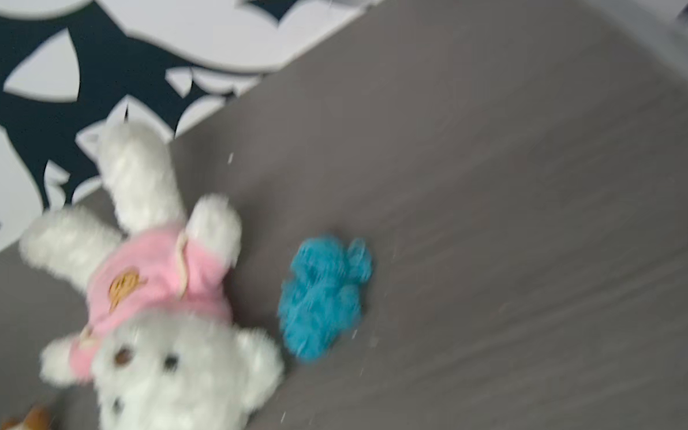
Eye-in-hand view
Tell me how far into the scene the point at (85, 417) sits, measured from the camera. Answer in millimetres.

Looks like 399 mm.

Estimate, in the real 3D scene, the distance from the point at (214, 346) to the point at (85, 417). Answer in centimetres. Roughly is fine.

approx 25 cm

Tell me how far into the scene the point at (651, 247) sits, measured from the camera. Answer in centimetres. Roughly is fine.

I'd say 27 cm.

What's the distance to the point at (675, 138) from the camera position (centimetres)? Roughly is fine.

I'd estimate 30 cm.

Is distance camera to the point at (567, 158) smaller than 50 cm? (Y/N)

Y.

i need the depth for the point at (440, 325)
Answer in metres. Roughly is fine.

0.30 m, roughly.

